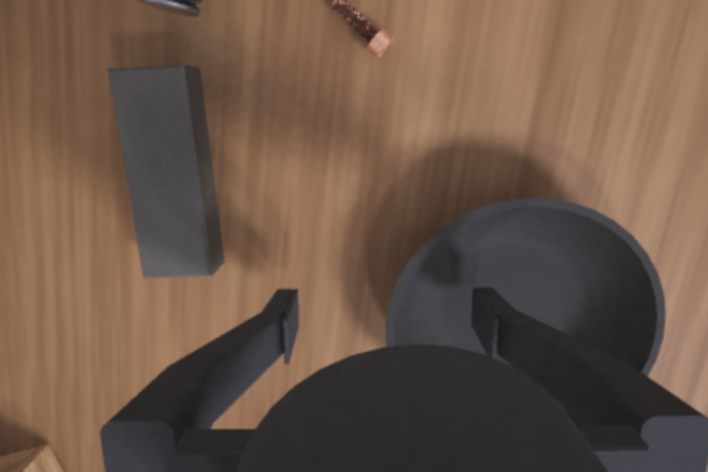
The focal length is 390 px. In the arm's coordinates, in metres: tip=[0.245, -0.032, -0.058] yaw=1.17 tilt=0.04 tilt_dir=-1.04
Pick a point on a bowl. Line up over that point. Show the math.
Bowl: at (539, 276)
Spot straight below the gripper: (383, 285)
Gap right in the image ≈ 0.062 m
Gap up in the image ≈ 0.007 m
Image right, in the arm's axes = (cos(yaw), sin(yaw)) = (cos(1.17), sin(1.17)) = (0.390, 0.921)
Image up, in the arm's axes = (-sin(yaw), cos(yaw)) = (-0.921, 0.390)
Move = gap right * image right + gap up * image up = 0.062 * (0.390, 0.921) + 0.007 * (-0.921, 0.390) = (0.018, 0.060) m
Goal = tip + move = (0.245, -0.032) + (0.018, 0.060) = (0.263, 0.028) m
Length of the move = sqrt(0.018^2 + 0.060^2) = 0.063 m
Lined up before moving (within 0.02 m)? 0.063 >= 0.02, so no
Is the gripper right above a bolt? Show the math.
Bolt: at (362, 27)
Spot straight below the gripper: (383, 285)
Gap right in the image ≈ -0.008 m
Gap up in the image ≈ 0.102 m
Image right, in the arm's axes = (cos(yaw), sin(yaw)) = (cos(1.17), sin(1.17)) = (0.390, 0.921)
Image up, in the arm's axes = (-sin(yaw), cos(yaw)) = (-0.921, 0.390)
Move = gap right * image right + gap up * image up = -0.008 * (0.390, 0.921) + 0.102 * (-0.921, 0.390) = (-0.097, 0.032) m
Goal = tip + move = (0.245, -0.032) + (-0.097, 0.032) = (0.148, 0.000) m
Length of the move = sqrt((-0.097)^2 + 0.032^2) = 0.102 m
Lined up (within 0.02 m)? 0.102 >= 0.02, so no
